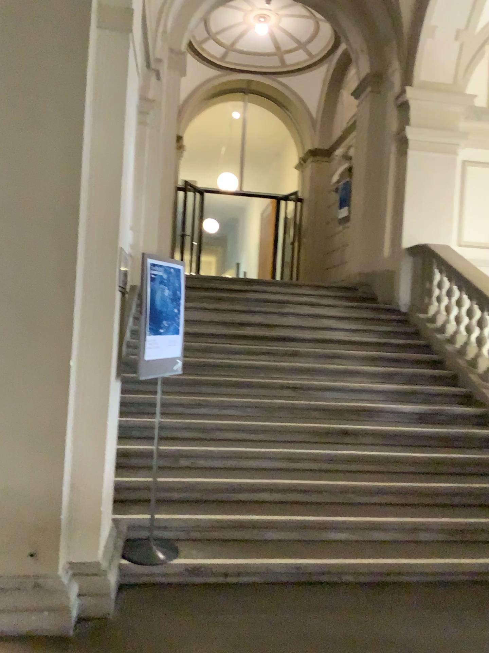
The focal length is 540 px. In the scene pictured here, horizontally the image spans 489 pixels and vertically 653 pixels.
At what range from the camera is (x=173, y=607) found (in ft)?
9.68

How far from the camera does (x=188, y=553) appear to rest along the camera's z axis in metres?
3.34

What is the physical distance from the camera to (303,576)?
3.31m

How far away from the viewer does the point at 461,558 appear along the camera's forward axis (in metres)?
3.53

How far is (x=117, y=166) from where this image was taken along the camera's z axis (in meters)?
2.96

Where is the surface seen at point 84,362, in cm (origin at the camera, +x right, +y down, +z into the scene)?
(-85, 23, 288)

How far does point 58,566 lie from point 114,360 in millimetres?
1091

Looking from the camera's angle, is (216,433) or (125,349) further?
(216,433)

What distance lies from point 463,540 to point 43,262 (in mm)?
3235

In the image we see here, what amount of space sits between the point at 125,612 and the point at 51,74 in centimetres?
282

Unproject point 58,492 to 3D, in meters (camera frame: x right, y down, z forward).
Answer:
(-0.93, 0.87, 2.73)

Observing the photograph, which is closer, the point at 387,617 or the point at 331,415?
the point at 387,617

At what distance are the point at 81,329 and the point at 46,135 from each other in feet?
3.27

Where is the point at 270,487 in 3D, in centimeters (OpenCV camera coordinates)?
(19, 123, 396)

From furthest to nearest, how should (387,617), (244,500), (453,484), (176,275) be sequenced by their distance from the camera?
(453,484) → (244,500) → (176,275) → (387,617)

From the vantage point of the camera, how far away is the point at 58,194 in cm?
273

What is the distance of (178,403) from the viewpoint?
4.73m

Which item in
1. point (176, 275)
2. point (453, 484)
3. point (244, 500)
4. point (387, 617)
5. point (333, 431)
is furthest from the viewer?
point (333, 431)

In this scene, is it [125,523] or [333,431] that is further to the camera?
[333,431]

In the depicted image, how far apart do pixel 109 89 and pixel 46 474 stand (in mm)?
2042

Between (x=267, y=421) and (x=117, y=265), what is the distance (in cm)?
224

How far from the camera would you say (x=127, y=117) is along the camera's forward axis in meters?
3.00

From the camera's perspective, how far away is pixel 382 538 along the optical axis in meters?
3.67
